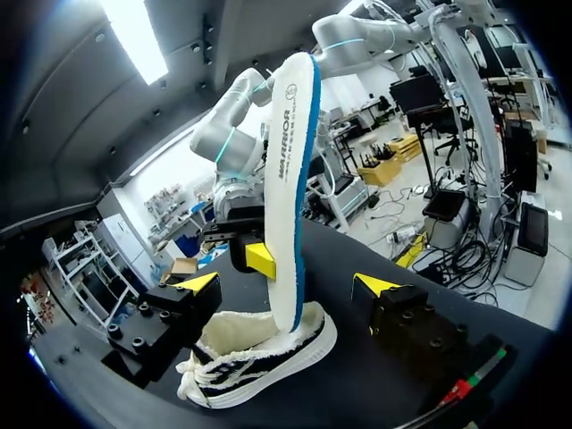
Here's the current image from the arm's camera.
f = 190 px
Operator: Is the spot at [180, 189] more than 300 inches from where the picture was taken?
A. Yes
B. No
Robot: B
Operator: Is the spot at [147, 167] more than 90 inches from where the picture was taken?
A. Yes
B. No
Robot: A
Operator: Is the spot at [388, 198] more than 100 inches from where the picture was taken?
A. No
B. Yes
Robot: A
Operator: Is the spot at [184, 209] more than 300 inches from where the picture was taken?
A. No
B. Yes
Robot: A
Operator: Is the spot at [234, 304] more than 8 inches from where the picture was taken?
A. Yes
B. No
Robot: A
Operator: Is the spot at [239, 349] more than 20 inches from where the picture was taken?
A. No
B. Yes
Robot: A
